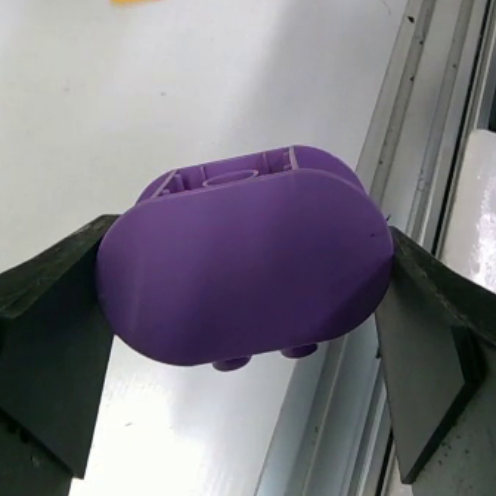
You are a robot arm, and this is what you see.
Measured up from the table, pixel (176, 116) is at 0.0 cm.
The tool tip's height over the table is 19.9 cm.
